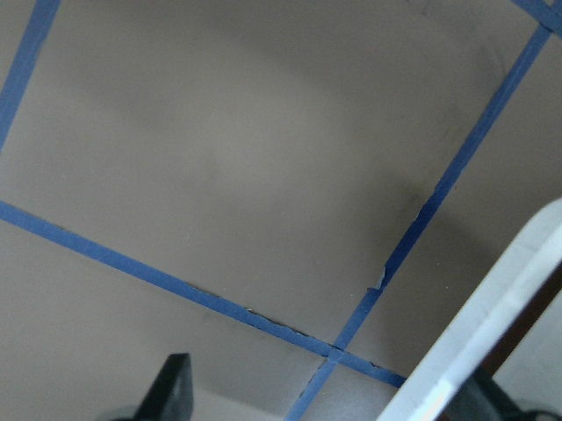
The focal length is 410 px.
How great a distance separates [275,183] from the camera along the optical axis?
0.241 m

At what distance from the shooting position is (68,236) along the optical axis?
0.769 feet

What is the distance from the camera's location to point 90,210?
23.2 centimetres

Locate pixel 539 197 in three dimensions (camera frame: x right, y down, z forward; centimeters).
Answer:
(16.7, -0.7, 26.6)

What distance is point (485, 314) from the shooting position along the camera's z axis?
0.431 ft

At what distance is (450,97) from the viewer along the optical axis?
239 mm

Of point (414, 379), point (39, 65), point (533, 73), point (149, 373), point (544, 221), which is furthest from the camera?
point (149, 373)

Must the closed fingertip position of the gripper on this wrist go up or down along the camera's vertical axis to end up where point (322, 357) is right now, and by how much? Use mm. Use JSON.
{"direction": "down", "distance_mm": 43}

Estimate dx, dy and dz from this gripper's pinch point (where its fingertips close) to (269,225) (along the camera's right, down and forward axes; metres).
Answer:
(-0.021, -0.049, 0.088)

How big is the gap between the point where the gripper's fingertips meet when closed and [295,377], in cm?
13.5

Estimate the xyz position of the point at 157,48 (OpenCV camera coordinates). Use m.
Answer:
(-0.067, -0.084, 0.213)

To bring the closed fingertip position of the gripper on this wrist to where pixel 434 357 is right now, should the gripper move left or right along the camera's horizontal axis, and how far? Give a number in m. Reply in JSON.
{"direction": "right", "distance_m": 0.042}

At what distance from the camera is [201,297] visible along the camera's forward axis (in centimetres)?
25.6

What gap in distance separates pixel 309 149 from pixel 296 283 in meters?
0.087

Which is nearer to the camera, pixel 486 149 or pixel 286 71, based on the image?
pixel 286 71

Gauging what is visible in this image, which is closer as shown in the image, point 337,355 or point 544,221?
point 544,221

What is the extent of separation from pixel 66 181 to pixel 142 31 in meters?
0.092

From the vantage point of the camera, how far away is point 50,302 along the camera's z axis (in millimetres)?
245

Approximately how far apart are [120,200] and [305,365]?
16.3cm

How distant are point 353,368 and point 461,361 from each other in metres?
0.166

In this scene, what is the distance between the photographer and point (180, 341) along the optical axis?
263 millimetres

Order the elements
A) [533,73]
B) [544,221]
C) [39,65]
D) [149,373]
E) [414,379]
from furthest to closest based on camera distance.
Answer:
[149,373] > [533,73] > [39,65] > [414,379] > [544,221]

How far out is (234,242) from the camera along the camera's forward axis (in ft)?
0.815

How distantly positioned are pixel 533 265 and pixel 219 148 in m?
0.164

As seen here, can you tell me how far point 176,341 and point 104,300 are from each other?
0.173 ft

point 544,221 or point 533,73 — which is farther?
point 533,73

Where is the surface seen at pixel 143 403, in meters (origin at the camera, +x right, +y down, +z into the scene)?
(-0.039, 0.054, 0.112)
